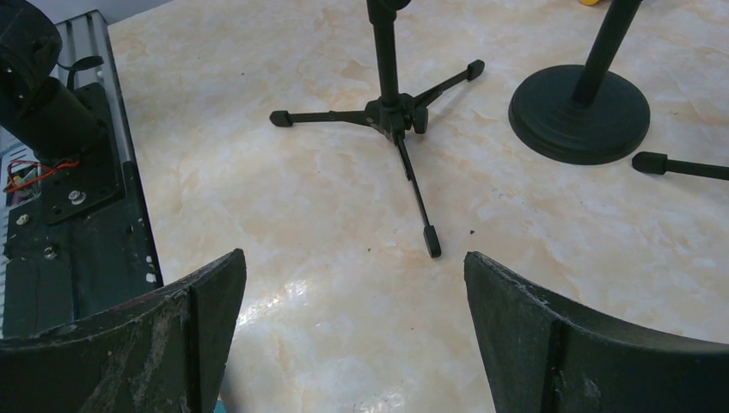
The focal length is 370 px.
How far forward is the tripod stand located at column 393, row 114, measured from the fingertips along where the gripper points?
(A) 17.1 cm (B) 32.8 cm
(A)

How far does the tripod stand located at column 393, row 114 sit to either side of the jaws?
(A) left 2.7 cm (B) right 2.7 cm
(B)

